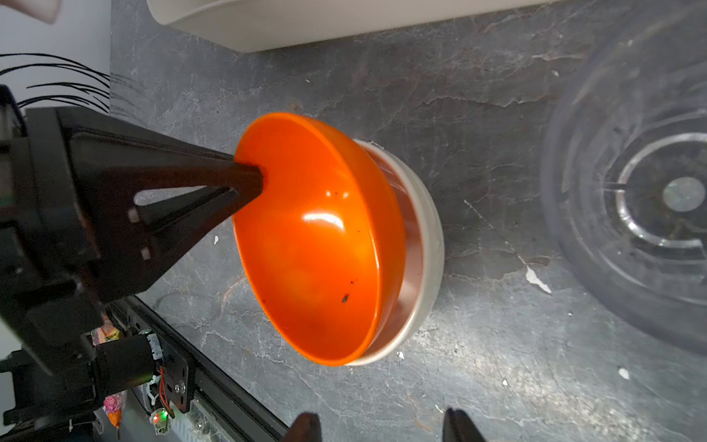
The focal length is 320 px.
Let me know the depth of the surface at [102, 3]. (in cm) Tell me briefly. -> Approximately 61.8 cm.
Which of the surface at [114, 36] and the cream bowl at [423, 250] is the camera farther from? Tell me briefly. -> Looks like the surface at [114, 36].
Would you say the surface at [251, 110] or the surface at [545, 345] is farther from the camera? Tell me briefly. -> It would be the surface at [251, 110].
How far does the camera sit from the surface at [265, 386]? (in cm) Tell me briefly. -> Around 32.2 cm.
Please report the distance between the lens and the surface at [452, 196]. (in cm) Tell me briefly. -> It's roughly 19.8 cm from the lens.
